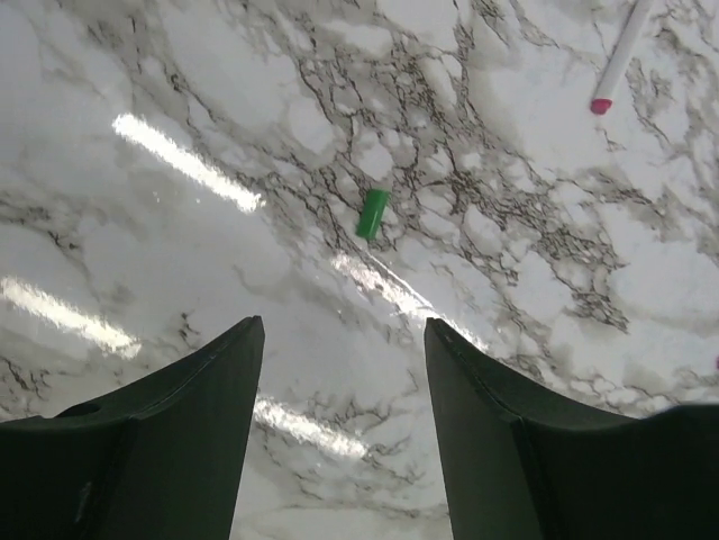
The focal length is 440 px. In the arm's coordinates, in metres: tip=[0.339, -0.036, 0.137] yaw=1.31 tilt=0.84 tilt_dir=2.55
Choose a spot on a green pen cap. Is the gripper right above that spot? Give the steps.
Green pen cap: pixel (371, 213)
Spot straight below the gripper: (282, 289)
Error right in the picture: about 0.055 m
Error up in the picture: about 0.046 m
Picture right, in the arm's axes = (cos(yaw), sin(yaw)) = (cos(1.31), sin(1.31)) = (0.258, 0.966)
Picture up, in the arm's axes = (-sin(yaw), cos(yaw)) = (-0.966, 0.258)
Move = error right * picture right + error up * picture up = 0.055 * (0.258, 0.966) + 0.046 * (-0.966, 0.258) = (-0.030, 0.065) m
Target = tip + move = (0.339, -0.036) + (-0.030, 0.065) = (0.309, 0.029) m
Distance to move = sqrt((-0.030)^2 + 0.065^2) = 0.072 m
Lined up (within 0.02 m)? 0.072 >= 0.02, so no
